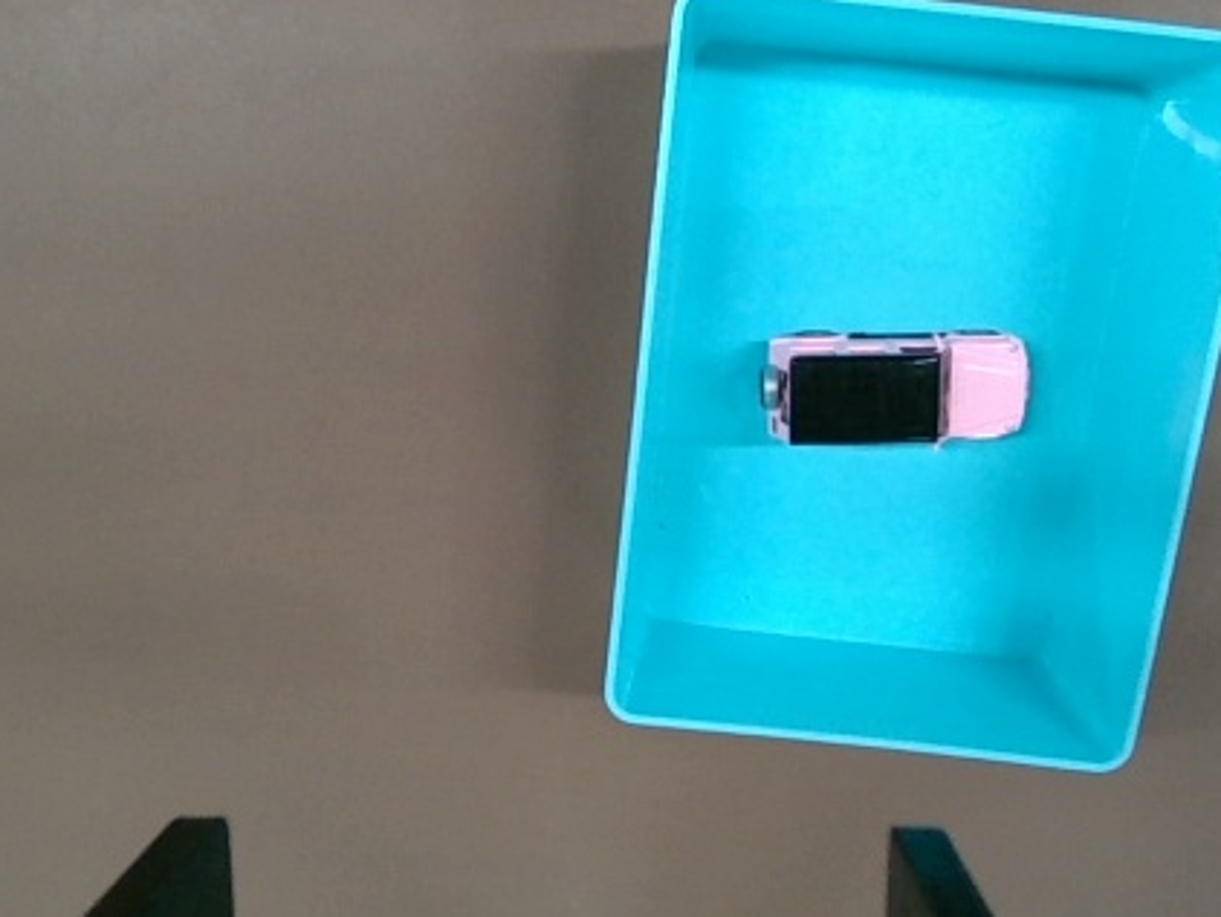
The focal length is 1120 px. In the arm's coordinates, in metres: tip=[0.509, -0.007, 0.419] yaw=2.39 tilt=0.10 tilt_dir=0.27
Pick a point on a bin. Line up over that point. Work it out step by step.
Bin: at (869, 597)
Spot straight below the gripper: (647, 433)
Offset right in the image ≈ 0.112 m
Offset up in the image ≈ -0.109 m
Image right, in the arm's axes = (cos(yaw), sin(yaw)) = (cos(2.39), sin(2.39)) = (-0.731, 0.683)
Image up, in the arm's axes = (-sin(yaw), cos(yaw)) = (-0.683, -0.731)
Move = offset right * image right + offset up * image up = 0.112 * (-0.731, 0.683) + (-0.109) * (-0.683, -0.731) = (-0.007, 0.156) m
Goal = tip + move = (0.509, -0.007) + (-0.007, 0.156) = (0.502, 0.149) m
Length of the move = sqrt((-0.007)^2 + 0.156^2) = 0.156 m
Lined up before moving (within 0.02 m)? 0.156 >= 0.02, so no
